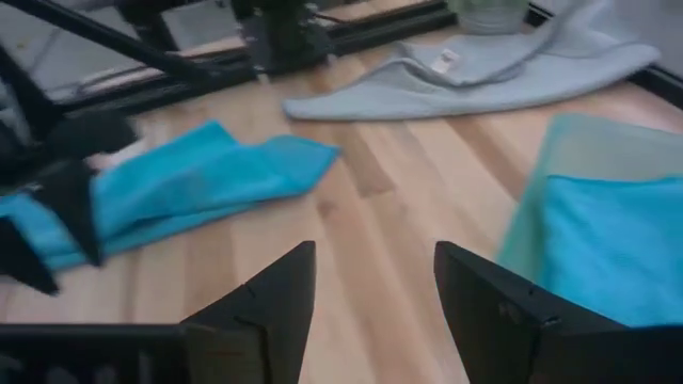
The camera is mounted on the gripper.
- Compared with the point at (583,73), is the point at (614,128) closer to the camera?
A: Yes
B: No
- A
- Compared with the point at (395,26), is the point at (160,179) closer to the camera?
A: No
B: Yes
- B
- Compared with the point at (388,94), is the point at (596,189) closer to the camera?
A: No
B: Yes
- B
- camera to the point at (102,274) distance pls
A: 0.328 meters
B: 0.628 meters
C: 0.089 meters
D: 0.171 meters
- A
